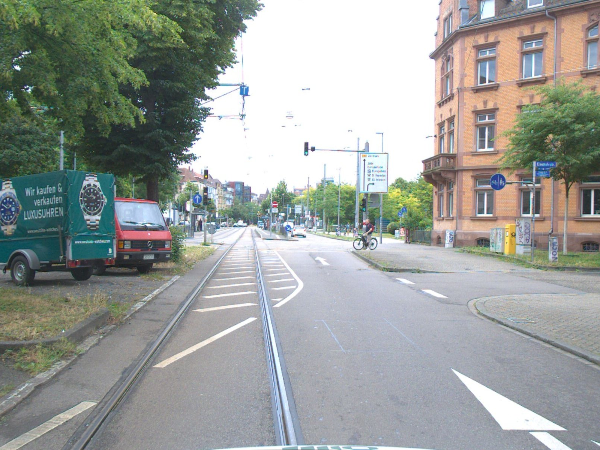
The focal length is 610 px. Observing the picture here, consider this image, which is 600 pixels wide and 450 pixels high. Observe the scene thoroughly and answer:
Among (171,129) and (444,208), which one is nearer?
(171,129)

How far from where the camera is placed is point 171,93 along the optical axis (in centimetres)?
1805

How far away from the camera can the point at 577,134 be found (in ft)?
73.1

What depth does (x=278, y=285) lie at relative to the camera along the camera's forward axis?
48.5 ft

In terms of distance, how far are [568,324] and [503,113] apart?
2739 centimetres

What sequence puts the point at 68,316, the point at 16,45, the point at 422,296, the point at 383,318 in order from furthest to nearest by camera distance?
the point at 422,296 → the point at 383,318 → the point at 68,316 → the point at 16,45

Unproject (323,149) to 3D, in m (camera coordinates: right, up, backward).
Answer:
(1.46, 4.48, -37.89)

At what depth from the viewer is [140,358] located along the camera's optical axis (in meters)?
6.86

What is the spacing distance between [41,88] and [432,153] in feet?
120

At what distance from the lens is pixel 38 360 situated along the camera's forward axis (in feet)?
20.3

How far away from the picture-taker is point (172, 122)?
18.1 m

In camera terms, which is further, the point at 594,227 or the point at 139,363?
the point at 594,227

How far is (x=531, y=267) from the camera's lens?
21097 millimetres

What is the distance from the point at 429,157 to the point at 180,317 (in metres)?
32.3

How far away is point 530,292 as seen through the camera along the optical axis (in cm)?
1481

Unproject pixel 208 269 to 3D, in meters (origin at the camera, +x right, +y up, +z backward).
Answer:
(-2.90, -1.34, -19.28)

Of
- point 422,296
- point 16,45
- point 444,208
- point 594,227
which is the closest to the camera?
point 16,45

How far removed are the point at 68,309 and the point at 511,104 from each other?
3089 centimetres

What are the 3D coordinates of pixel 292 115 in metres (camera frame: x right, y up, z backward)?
(-0.47, 6.75, -39.14)

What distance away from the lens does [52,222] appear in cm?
1265

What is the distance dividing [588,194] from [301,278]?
79.4ft

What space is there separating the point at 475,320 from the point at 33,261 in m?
8.94

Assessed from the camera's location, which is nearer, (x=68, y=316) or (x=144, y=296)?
(x=68, y=316)
